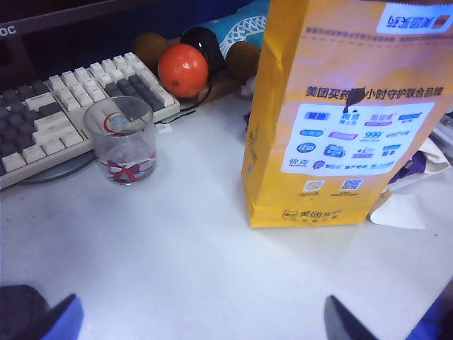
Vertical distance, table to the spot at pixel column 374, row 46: 0.25 m
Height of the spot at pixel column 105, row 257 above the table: 0.00 m
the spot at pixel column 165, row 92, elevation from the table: 0.04 m
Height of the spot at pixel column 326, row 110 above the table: 0.19 m
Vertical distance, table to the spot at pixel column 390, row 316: 0.00 m
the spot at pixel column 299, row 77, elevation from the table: 0.22 m
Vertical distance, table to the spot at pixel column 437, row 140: 0.03 m
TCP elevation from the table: 0.25 m
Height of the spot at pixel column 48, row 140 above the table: 0.04 m
